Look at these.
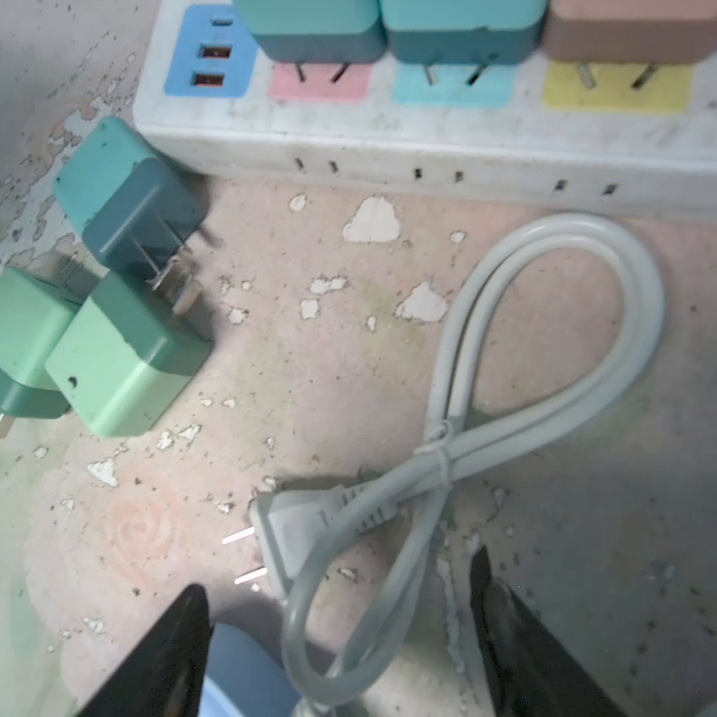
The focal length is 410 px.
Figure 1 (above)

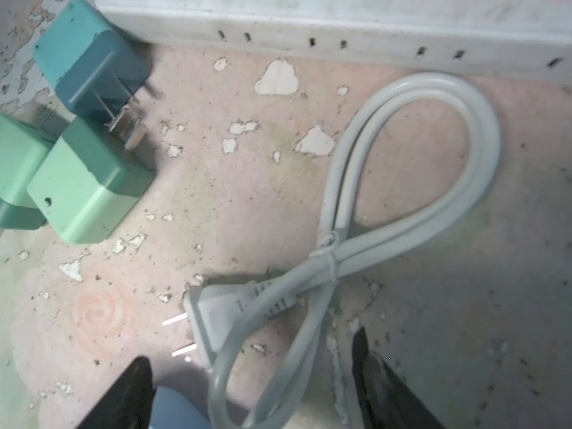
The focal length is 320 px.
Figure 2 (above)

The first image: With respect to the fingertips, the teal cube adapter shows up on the left side of the frame.
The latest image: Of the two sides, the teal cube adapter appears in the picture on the left.
